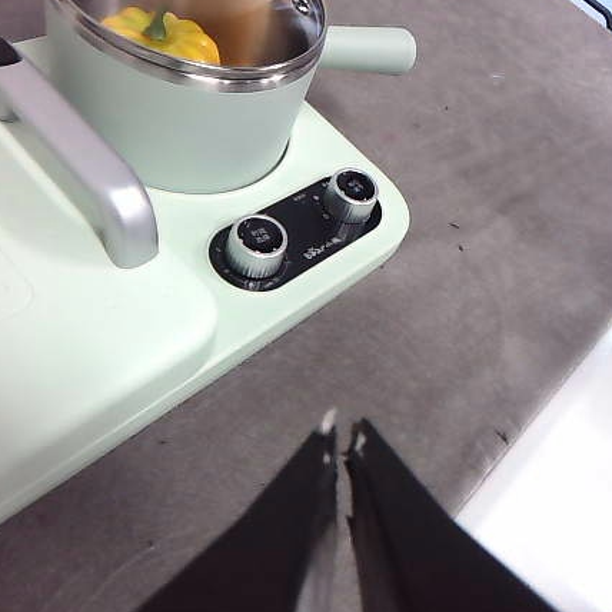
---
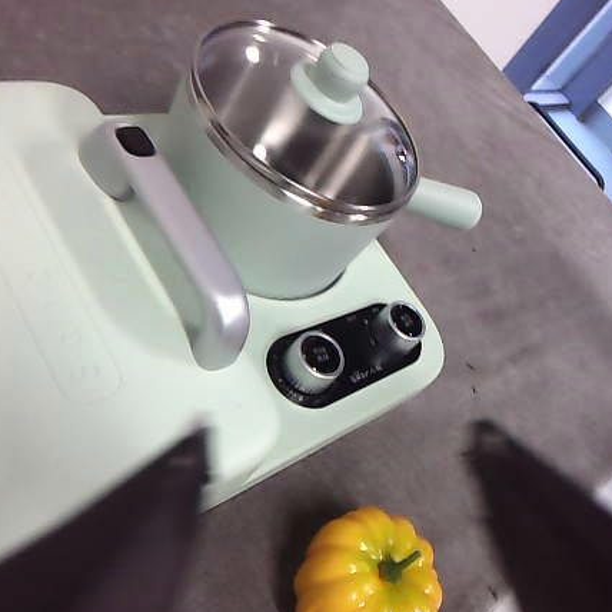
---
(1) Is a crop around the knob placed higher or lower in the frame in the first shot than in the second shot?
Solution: higher
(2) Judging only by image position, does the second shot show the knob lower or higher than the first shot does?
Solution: lower
